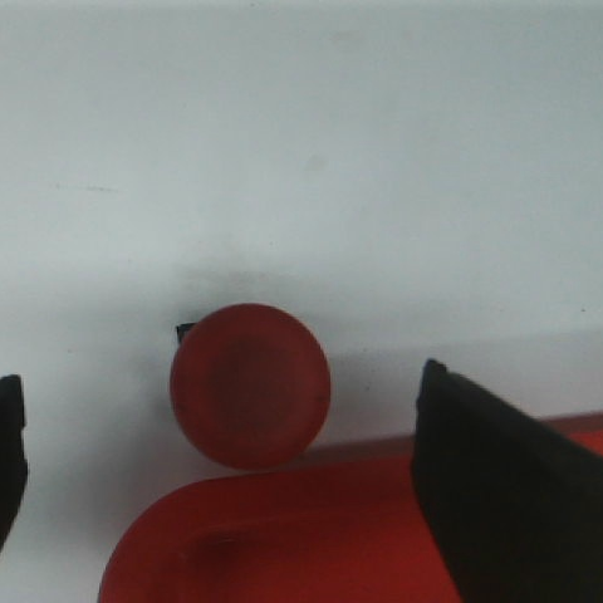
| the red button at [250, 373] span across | 0.039 m |
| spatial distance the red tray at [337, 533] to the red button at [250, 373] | 0.098 m |
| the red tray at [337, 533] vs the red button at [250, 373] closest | the red button |
